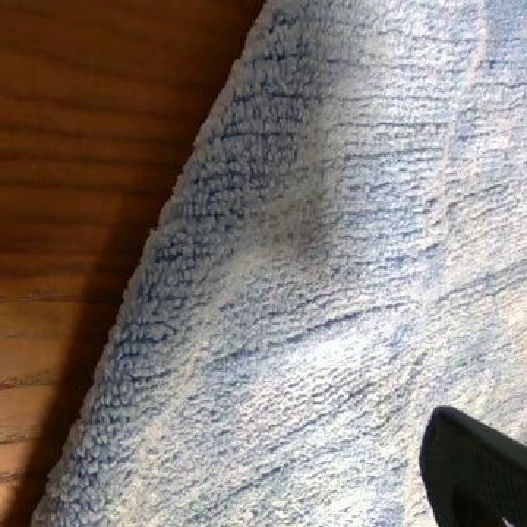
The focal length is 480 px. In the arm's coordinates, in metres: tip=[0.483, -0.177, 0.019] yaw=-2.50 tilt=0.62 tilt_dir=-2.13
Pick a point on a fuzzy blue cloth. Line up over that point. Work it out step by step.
Fuzzy blue cloth: at (428, 139)
Going straight down, the gripper lands at: (136, 384)
Offset right in the image ≈ 0.105 m
Offset up in the image ≈ 0.059 m
Image right, in the arm's axes = (cos(yaw), sin(yaw)) = (cos(-2.50), sin(-2.50)) = (-0.801, -0.598)
Image up, in the arm's axes = (-sin(yaw), cos(yaw)) = (0.598, -0.801)
Move = offset right × image right + offset up × image up = 0.105 × (-0.801, -0.598) + 0.059 × (0.598, -0.801) = (-0.049, -0.110) m
Goal = tip + move = (0.483, -0.177) + (-0.049, -0.110) = (0.434, -0.287) m
Distance to move = √((-0.049)² + (-0.110)²) = 0.120 m
Already lined up (within 0.02 m)? 0.120 ≥ 0.02, so no
